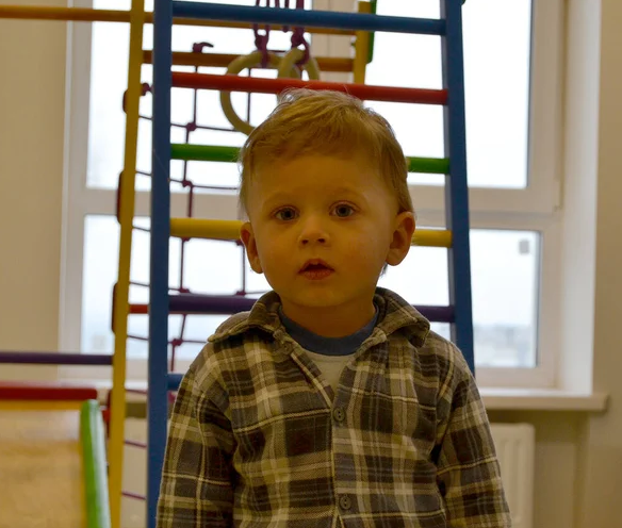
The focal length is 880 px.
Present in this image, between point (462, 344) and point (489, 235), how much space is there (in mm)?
1241

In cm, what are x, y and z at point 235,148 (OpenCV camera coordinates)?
(-13, -21, 156)

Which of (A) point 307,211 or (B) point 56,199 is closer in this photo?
(A) point 307,211

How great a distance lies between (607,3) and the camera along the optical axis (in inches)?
97.3

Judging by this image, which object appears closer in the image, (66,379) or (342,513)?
(342,513)

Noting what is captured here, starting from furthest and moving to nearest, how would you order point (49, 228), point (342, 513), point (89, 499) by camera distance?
point (49, 228), point (89, 499), point (342, 513)

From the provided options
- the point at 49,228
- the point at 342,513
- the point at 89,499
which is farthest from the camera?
the point at 49,228

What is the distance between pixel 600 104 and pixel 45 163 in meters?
1.56

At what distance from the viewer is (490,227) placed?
2.68m

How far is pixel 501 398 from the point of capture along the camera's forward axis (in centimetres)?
245

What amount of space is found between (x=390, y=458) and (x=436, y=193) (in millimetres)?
1739

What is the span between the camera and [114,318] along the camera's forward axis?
5.47 ft

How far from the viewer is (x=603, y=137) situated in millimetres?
2464

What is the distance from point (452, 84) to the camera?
1.61 meters

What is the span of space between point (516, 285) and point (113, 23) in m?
1.47

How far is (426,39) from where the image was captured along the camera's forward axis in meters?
2.75

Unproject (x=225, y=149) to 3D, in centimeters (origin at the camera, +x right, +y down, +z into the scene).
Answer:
(-15, -20, 155)

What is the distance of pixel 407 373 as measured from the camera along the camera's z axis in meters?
1.01

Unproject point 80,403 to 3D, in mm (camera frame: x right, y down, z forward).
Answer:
(-522, 317, 1982)

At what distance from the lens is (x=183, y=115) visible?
104 inches

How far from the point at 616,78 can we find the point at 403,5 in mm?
704

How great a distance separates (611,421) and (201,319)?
121 centimetres

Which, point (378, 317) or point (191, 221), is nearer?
point (378, 317)
